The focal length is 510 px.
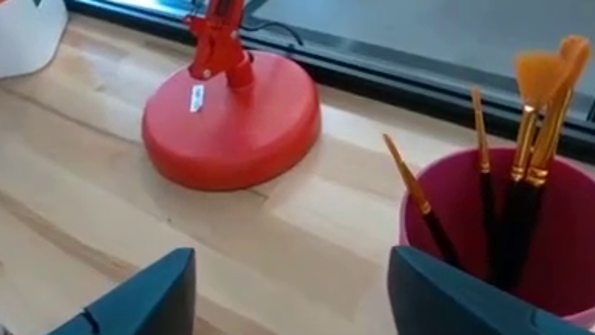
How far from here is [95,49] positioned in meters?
0.534

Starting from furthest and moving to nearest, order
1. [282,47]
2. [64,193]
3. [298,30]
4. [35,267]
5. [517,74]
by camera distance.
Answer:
1. [298,30]
2. [282,47]
3. [64,193]
4. [35,267]
5. [517,74]

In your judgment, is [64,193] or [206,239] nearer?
[206,239]

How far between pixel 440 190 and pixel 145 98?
1.091 feet

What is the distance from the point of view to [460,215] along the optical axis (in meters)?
0.218

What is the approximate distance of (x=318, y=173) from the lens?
1.244 ft

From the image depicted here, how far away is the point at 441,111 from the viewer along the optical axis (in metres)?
0.401

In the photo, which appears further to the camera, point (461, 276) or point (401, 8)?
point (401, 8)

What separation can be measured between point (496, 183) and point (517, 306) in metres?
0.138

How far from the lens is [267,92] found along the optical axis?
0.408 meters

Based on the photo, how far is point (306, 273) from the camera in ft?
1.058

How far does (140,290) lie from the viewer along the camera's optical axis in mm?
80

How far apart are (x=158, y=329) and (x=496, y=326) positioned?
48 millimetres

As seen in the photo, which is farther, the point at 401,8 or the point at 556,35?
the point at 401,8

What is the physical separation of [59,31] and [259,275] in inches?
15.64

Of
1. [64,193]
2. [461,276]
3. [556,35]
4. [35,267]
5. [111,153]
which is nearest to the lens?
[461,276]

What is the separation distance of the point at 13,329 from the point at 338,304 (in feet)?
0.696

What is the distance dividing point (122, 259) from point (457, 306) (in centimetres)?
30.4

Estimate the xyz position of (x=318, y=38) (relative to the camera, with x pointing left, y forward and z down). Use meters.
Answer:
(-0.076, 1.987, -0.498)

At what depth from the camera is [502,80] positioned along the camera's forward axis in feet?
5.606

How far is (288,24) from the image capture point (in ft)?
6.821

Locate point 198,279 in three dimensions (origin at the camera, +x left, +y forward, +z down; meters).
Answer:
(0.065, 0.326, 0.073)

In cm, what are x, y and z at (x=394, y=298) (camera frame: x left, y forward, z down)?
(-2.0, 10.4, 2.7)
